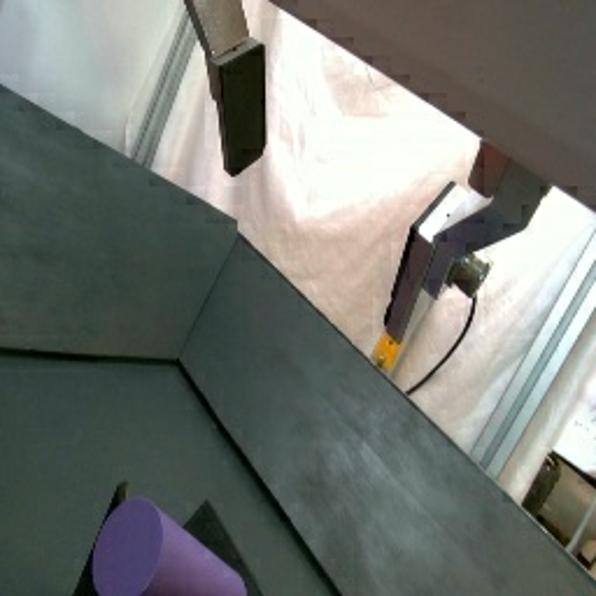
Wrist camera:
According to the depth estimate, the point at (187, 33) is 92.8 cm from the camera.
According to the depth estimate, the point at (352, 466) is 44.1 cm from the camera.
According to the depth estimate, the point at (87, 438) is 33.9 cm from the camera.
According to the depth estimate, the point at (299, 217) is 69.6 cm from the camera.
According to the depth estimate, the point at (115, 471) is 33.2 cm from the camera.
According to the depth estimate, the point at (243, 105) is 14.5 cm from the camera.
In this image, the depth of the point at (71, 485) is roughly 29.6 cm.
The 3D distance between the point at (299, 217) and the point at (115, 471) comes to 46.9 cm.
